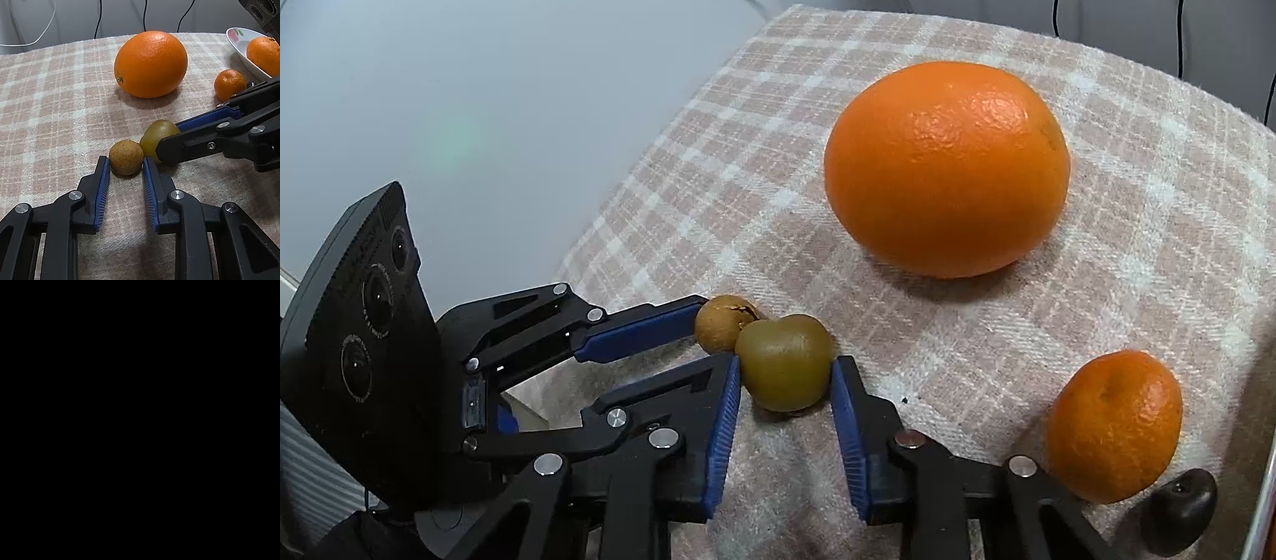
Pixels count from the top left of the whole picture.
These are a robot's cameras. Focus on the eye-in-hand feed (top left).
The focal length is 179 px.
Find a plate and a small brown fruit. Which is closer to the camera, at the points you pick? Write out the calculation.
Plate: pixel (238, 43), depth ≈ 23.6 cm
Small brown fruit: pixel (125, 157), depth ≈ 11.6 cm
Depths: 11.6 < 23.6
Closer to the camera: small brown fruit
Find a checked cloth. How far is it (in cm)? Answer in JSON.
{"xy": [28, 108], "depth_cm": 16.9}
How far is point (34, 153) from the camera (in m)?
0.136
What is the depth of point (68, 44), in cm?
25.5
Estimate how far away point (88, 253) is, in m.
0.087
